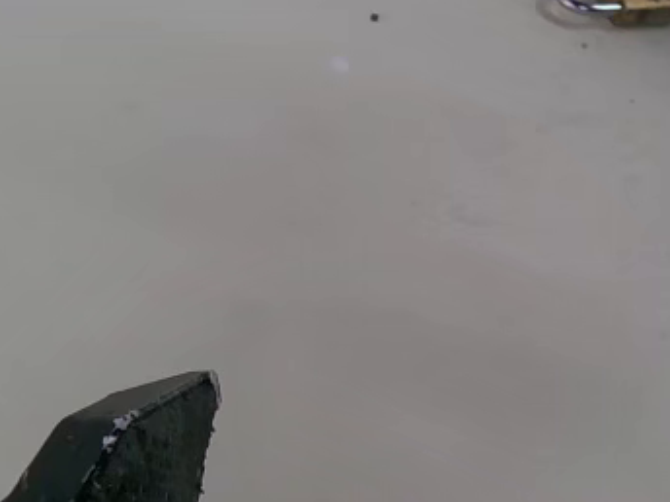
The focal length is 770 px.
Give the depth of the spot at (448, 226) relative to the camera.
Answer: 17.6 cm
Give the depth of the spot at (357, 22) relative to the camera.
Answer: 22.0 cm
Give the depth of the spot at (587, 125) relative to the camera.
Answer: 20.4 cm
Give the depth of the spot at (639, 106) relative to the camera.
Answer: 21.2 cm
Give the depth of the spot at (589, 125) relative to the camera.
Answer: 20.4 cm
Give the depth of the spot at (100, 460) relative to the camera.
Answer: 6.9 cm
